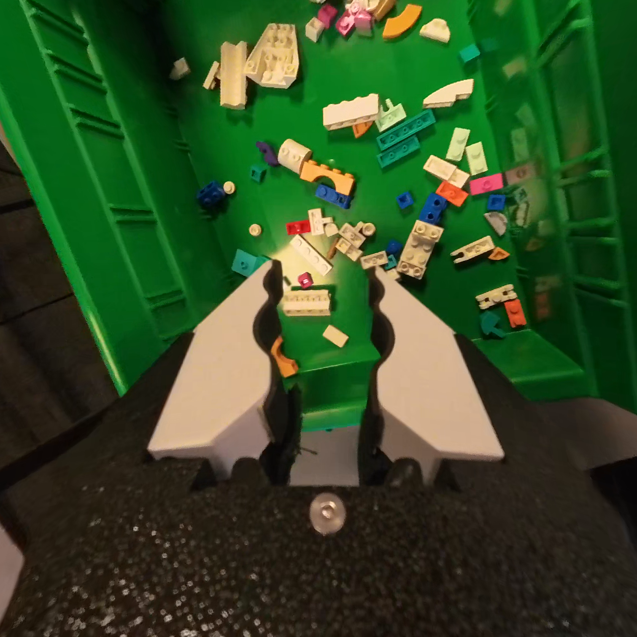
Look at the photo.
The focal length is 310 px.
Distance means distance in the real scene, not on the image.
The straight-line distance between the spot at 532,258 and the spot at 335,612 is 0.175 m.
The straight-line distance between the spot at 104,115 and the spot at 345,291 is 0.163 m.
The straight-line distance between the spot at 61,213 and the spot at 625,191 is 0.211 m.
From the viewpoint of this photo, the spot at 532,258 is 0.158 m away.
